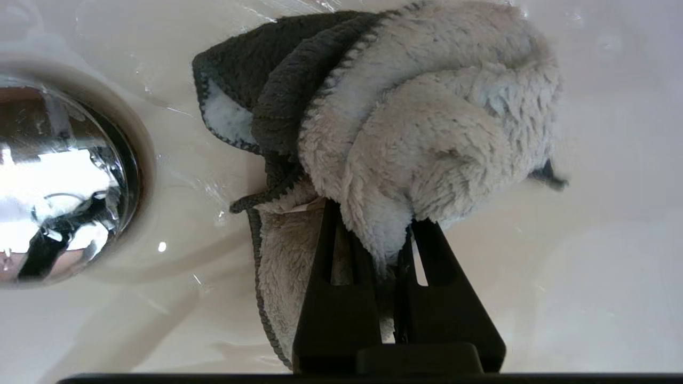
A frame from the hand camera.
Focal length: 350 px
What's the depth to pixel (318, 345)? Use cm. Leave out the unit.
7.0

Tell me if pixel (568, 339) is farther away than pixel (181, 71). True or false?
true

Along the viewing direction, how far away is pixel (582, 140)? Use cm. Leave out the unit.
14.7

